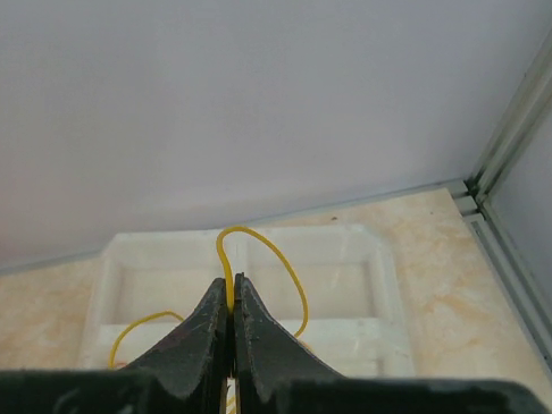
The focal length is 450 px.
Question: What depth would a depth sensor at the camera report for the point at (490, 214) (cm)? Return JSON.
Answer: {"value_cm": 63.3}

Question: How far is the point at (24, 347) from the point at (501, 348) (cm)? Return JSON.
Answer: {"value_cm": 55.7}

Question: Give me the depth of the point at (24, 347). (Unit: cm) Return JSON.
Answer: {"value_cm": 51.0}

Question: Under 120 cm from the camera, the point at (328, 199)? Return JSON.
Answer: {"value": true}

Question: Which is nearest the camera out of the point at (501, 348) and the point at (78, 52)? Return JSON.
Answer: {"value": "point at (78, 52)"}

